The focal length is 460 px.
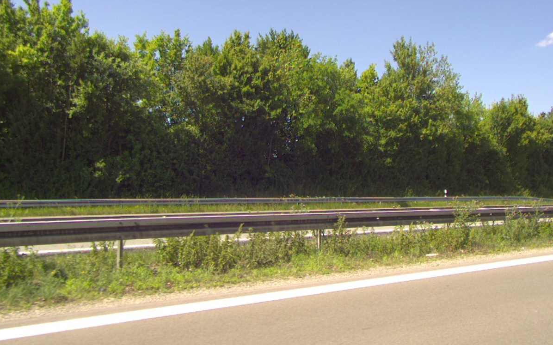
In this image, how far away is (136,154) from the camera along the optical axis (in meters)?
28.9

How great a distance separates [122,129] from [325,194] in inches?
574

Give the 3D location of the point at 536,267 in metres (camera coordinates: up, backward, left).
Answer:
(-1.53, -7.99, -4.32)

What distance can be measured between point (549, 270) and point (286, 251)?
4280mm

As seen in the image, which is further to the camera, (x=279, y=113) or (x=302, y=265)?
(x=279, y=113)

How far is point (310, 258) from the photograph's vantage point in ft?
25.2

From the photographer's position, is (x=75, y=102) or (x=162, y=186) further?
(x=162, y=186)

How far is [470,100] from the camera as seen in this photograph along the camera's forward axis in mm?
50894

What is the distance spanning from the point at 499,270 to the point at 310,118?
25.6 meters

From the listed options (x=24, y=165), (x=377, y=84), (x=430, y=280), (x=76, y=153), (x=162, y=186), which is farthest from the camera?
(x=377, y=84)

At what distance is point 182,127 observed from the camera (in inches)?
1192

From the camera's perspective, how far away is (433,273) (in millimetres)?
7281

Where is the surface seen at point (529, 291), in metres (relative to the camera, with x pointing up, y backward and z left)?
(-1.51, -6.29, -3.31)

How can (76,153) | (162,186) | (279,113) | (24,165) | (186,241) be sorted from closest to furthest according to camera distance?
(186,241) < (24,165) < (76,153) < (162,186) < (279,113)

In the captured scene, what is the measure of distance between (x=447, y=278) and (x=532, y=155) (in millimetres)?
58435

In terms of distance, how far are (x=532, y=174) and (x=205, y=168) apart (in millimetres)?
43381

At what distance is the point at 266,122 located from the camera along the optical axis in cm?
3402

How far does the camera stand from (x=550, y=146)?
56.6 meters

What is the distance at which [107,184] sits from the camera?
28.0m

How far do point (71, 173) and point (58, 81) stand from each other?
5318 mm

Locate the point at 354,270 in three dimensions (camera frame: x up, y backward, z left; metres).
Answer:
(-1.49, -7.33, -1.22)

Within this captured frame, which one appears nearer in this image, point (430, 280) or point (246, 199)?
point (430, 280)

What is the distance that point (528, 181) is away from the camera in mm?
56982
